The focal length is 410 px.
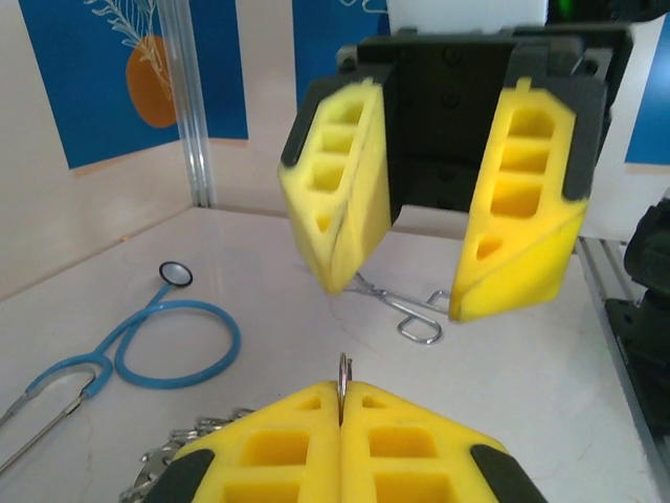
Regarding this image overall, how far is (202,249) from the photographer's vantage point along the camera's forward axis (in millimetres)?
652

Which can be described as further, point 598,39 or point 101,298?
point 101,298

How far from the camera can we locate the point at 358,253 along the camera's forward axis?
12.4 cm

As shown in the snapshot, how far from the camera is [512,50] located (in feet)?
0.402

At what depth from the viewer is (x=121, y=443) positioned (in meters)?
0.323

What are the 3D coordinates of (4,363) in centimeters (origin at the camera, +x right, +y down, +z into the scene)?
(-33.5, 11.4, 41.3)

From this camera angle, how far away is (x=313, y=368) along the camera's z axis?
15.75 inches

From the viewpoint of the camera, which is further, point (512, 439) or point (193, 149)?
point (193, 149)

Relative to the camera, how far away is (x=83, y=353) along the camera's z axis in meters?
0.425

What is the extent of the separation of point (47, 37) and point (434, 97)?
2.167ft

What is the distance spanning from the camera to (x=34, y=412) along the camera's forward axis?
1.158ft

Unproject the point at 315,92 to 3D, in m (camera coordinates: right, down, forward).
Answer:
(-0.006, -0.050, 0.131)

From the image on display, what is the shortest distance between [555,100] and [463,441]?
0.292 feet

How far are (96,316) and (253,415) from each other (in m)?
0.495

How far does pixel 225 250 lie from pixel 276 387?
31.9 cm

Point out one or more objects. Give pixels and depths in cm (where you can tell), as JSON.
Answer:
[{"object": "blue stethoscope", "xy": [168, 381], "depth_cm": 37.9}, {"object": "small silver ring", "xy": [342, 369]}]

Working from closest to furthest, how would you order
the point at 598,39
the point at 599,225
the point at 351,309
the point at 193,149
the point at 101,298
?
1. the point at 598,39
2. the point at 351,309
3. the point at 101,298
4. the point at 599,225
5. the point at 193,149

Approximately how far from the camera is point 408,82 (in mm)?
142
